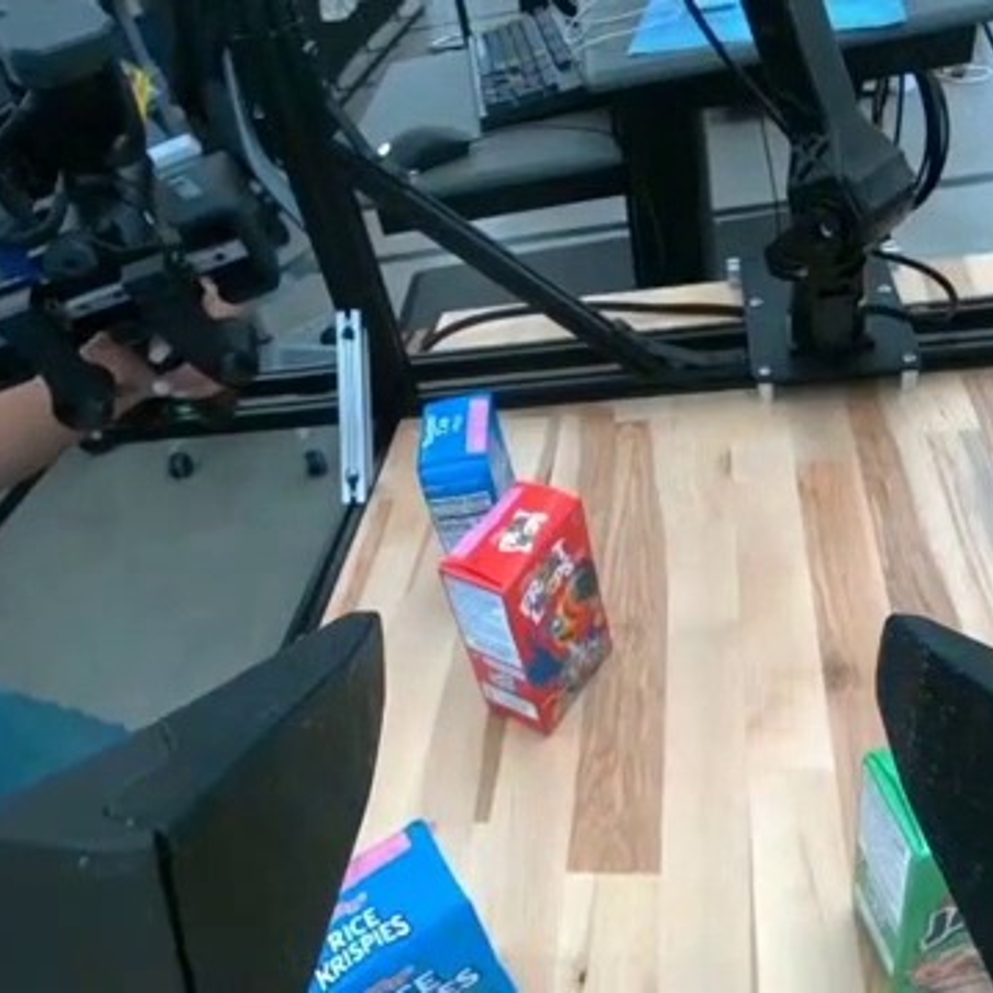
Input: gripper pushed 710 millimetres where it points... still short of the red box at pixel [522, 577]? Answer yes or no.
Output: No
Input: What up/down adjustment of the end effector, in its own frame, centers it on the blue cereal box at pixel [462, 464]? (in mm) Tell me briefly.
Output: It's 102 millimetres down in the gripper's frame.
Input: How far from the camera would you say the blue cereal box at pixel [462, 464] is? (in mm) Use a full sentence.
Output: The camera is 510 millimetres from the blue cereal box at pixel [462, 464].
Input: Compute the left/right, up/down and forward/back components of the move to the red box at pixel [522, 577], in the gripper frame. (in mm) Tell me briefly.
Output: Go 27 millimetres left, 132 millimetres down and 302 millimetres forward.
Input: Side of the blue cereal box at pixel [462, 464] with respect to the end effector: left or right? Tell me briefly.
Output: Pretty sure it's left.
